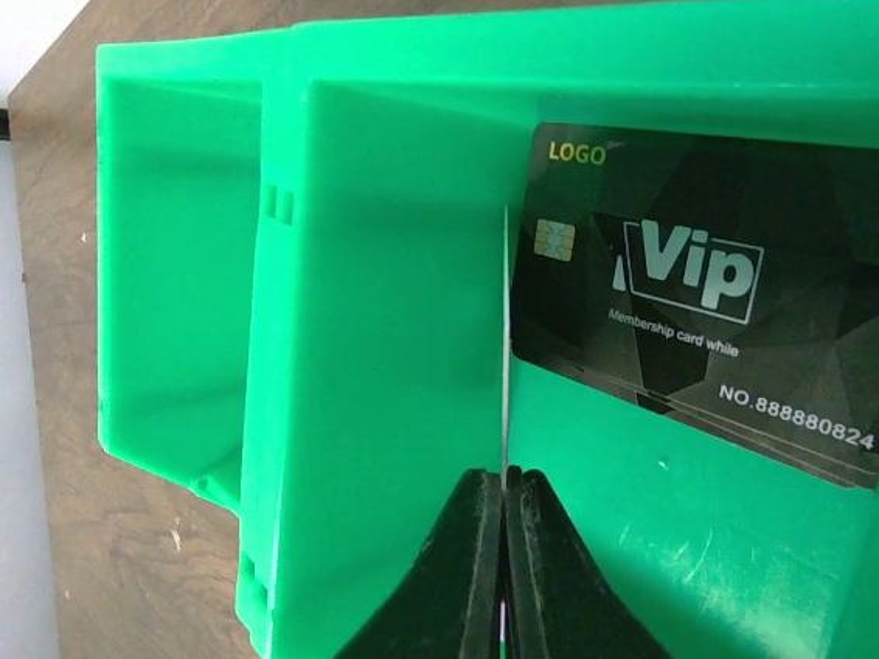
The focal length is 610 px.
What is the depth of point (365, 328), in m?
0.135
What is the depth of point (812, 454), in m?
0.112
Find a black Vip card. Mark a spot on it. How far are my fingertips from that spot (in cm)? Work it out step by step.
Where the fingertips would meet: pixel (503, 504), depth ≈ 9.5 cm
Black Vip card: pixel (733, 285), depth ≈ 11.7 cm
Ahead = object depth - fingertip depth = 11.7 - 9.5 = 2.2 cm
Right of the fingertips ≈ 4.5 cm
Down from the fingertips ≈ -3.5 cm
Straight-line distance = sqrt(ahead^2 + right^2 + down^2) = sqrt(2.2^2 + 4.5^2 + (-3.5)^2) = 6.1 cm
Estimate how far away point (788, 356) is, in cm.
11.1
